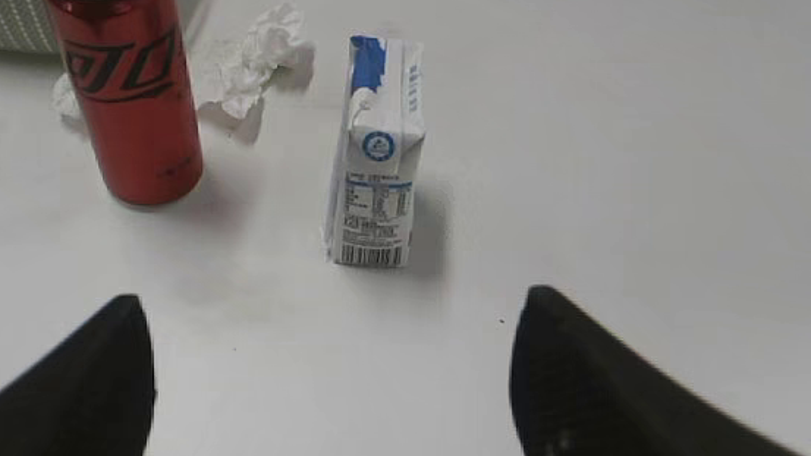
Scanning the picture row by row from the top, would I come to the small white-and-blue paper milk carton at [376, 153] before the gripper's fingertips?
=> Yes.
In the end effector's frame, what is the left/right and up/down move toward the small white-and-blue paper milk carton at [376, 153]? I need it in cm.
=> Move the gripper 2.0 cm to the right and 3.6 cm down.
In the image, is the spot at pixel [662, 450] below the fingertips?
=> Yes.
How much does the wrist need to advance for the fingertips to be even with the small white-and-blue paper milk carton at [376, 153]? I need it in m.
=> Around 0.189 m forward.
